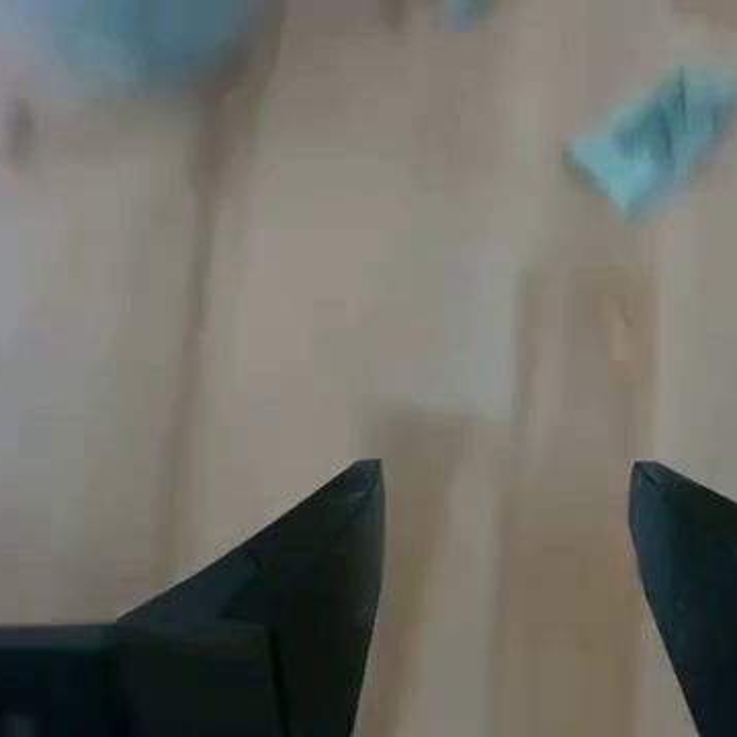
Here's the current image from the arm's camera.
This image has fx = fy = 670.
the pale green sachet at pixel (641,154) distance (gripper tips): 141 mm
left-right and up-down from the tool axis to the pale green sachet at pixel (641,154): 50 mm right, then 49 mm up
